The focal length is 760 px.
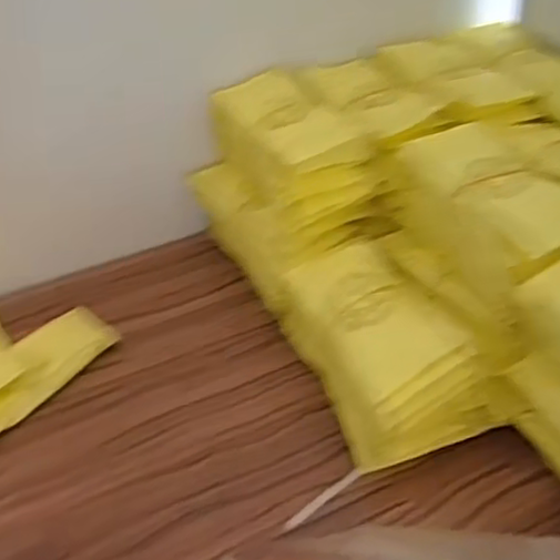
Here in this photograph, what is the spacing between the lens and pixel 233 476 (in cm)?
61.7

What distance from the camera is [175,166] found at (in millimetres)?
887

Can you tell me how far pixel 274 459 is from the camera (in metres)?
0.62

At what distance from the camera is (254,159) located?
707 millimetres

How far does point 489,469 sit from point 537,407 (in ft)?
0.19

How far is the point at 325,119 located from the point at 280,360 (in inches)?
8.71

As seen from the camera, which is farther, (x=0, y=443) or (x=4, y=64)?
(x=4, y=64)

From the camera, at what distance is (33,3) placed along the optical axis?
2.648 feet

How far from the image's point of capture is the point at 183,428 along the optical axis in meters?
0.65

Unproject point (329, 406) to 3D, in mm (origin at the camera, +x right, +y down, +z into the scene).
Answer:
(40, 101, 639)

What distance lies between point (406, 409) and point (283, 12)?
0.48m

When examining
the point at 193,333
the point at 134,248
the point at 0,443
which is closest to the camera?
the point at 0,443

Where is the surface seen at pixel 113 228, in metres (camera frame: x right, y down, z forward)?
(-0.197, -0.061, 0.893)

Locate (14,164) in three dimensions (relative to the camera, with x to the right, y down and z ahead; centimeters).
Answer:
(-30.1, -13.1, 84.2)

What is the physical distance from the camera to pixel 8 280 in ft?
2.81

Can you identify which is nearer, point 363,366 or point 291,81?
point 363,366

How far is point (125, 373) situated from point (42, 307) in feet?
0.45

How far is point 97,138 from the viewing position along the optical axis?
0.86 metres

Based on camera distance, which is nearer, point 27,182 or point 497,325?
point 497,325

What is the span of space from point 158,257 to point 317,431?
1.011 ft

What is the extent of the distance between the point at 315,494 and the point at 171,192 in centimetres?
43.6

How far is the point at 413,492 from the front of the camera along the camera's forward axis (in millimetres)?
586

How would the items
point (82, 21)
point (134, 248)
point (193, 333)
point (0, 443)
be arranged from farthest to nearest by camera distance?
1. point (134, 248)
2. point (82, 21)
3. point (193, 333)
4. point (0, 443)
